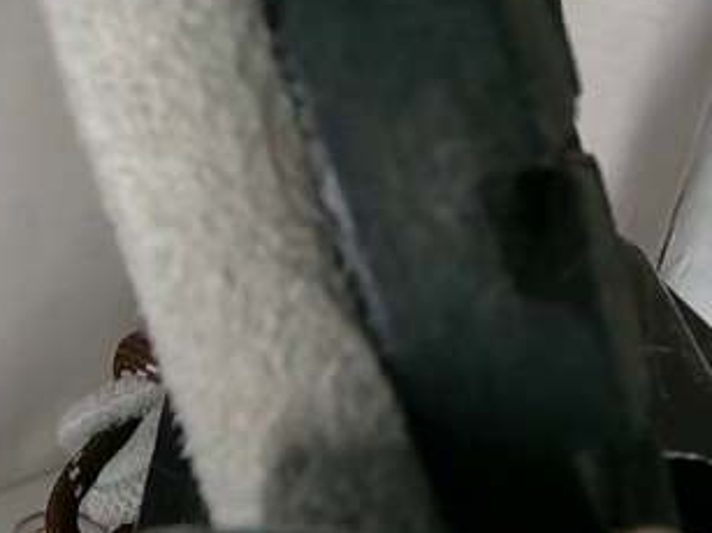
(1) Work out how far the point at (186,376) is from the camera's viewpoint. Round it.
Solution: The camera is 7 centimetres from the point at (186,376).
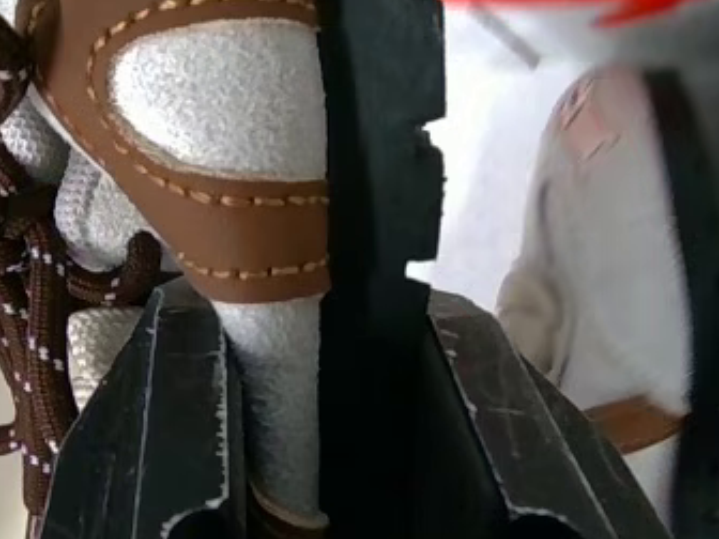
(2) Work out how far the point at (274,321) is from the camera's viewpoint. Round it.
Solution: The camera is 7 centimetres from the point at (274,321).
